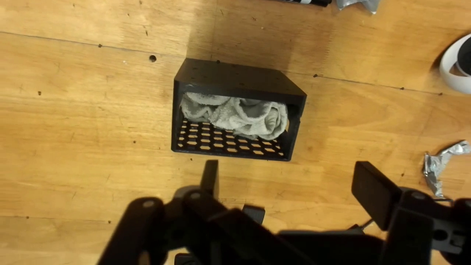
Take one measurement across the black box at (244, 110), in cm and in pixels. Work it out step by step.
True size ~ 13.3 cm
Opposite edges: (172, 104), (301, 115)
Apparent size = sqrt((301 - 172)**2 + (115 - 104)**2) = 129 px
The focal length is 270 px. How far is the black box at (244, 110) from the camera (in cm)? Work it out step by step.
Distance = focal length * true size / apparent size = 270 * 13.3 / 129 = 27.8 cm
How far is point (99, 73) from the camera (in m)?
0.379
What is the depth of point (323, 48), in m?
0.389
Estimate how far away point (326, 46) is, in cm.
38.8
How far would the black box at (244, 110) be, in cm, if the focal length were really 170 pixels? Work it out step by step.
Distance = focal length * true size / apparent size = 170 * 13.3 / 129 = 17.5 cm
